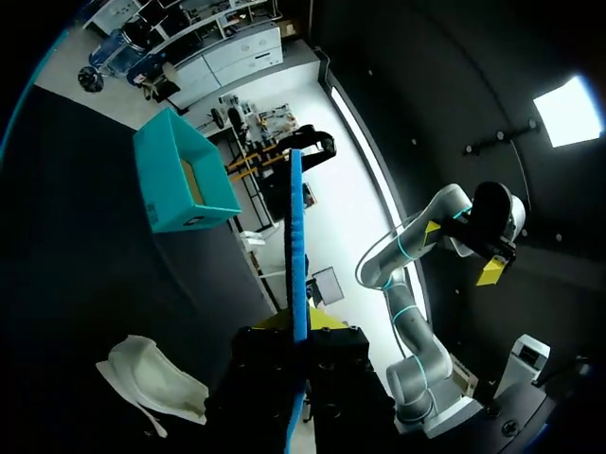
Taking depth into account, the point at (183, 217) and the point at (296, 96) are 3.77 m apart.
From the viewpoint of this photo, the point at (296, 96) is 3.18 m away.
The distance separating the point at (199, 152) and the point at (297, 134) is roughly 1.94 m.
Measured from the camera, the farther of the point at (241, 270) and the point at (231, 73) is the point at (231, 73).
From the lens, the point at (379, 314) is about 3.40 m away.
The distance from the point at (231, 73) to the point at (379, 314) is 4.91 m.
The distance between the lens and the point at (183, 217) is 0.40 m.
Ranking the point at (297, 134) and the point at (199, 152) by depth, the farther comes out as the point at (297, 134).
